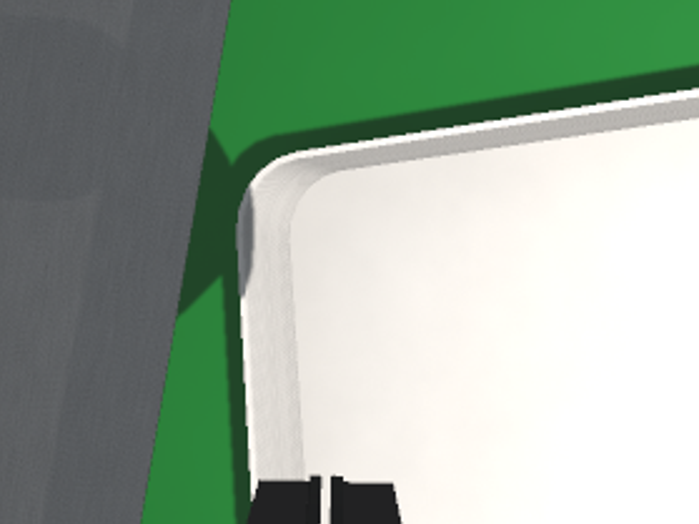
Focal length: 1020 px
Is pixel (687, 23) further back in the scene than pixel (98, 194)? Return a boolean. false
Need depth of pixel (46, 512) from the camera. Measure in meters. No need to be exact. Seen from the camera, pixel (46, 512) lies at a depth of 1.5 meters.
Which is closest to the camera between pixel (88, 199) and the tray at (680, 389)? Of pixel (88, 199) and the tray at (680, 389), the one in front from the camera's view is the tray at (680, 389).
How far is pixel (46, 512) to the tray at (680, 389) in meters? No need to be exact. A string stretched from pixel (46, 512) to the tray at (680, 389) would measure 1.2 meters.
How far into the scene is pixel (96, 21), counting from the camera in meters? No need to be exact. The distance between the camera and pixel (96, 21) comes out to 1.5 meters.
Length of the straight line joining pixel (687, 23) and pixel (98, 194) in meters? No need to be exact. From pixel (687, 23) to pixel (98, 194) it is 1.2 meters.
